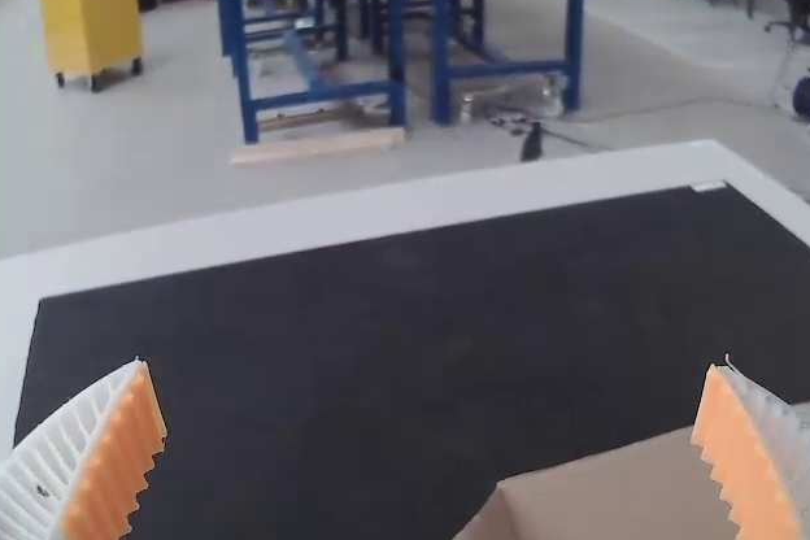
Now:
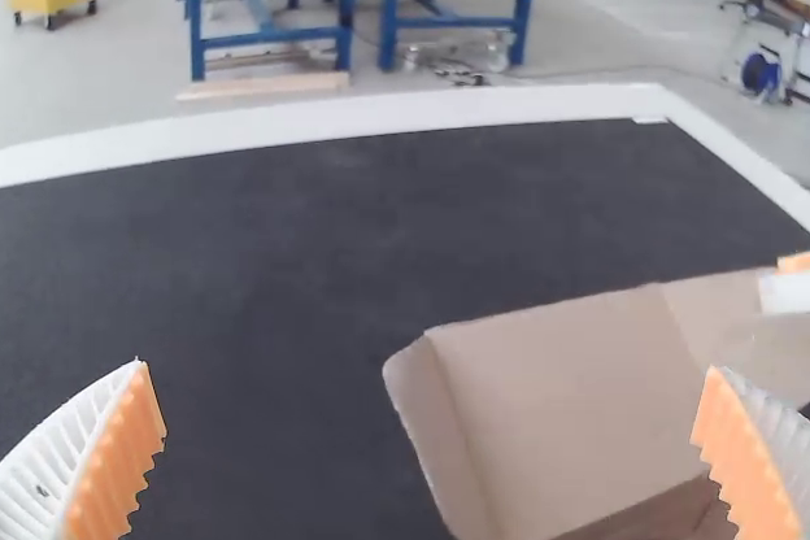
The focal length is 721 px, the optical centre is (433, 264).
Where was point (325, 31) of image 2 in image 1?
[376, 86]
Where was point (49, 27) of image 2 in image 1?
[94, 89]
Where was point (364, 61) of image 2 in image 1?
[419, 113]
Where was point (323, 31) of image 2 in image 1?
[375, 86]
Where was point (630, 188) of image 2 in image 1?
[691, 270]
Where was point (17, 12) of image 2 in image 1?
[59, 72]
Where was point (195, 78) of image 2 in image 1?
[248, 140]
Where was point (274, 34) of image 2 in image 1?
[325, 91]
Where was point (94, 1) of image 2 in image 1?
[138, 60]
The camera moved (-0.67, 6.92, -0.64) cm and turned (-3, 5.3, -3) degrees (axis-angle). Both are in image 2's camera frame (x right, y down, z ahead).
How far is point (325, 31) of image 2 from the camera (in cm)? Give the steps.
In image 1: (376, 86)
Lens distortion: too large to triangulate
Depth: about 294.5 cm
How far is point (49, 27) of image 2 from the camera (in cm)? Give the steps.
In image 1: (94, 89)
Lens distortion: too large to triangulate
Depth: about 383.5 cm
